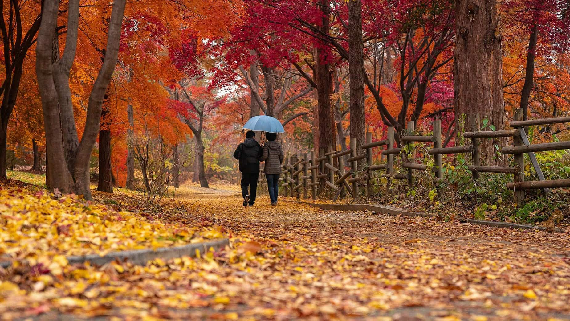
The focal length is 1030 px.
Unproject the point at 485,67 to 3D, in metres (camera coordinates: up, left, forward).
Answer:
(1.49, -3.22, 16.53)

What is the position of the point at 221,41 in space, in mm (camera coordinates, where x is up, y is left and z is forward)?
(4521, 2430, 39187)

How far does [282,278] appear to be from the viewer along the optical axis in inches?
253

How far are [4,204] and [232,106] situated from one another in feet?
162

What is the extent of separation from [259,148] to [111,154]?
2076 cm

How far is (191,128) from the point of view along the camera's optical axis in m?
56.3

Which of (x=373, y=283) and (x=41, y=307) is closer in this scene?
(x=41, y=307)

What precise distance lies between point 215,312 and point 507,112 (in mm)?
33238

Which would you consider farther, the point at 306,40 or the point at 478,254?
the point at 306,40

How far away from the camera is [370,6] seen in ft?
90.3

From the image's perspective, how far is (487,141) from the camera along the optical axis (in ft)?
50.9

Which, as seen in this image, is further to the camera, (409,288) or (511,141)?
(511,141)

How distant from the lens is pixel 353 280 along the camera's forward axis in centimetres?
655

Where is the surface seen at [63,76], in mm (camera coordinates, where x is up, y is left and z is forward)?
(1074, 2835, 13164)

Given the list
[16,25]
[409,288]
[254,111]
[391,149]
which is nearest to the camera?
[409,288]

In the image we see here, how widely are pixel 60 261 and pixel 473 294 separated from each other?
89.1 inches

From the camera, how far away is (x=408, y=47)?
3516 cm

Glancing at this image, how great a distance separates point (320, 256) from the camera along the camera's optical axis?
8.29 metres

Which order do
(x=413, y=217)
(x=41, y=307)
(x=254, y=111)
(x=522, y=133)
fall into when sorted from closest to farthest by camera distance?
(x=41, y=307) → (x=522, y=133) → (x=413, y=217) → (x=254, y=111)

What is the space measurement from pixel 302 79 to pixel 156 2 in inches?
1329

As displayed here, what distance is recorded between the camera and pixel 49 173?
1304cm

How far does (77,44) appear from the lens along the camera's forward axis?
2337cm

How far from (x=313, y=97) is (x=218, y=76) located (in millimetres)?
21971
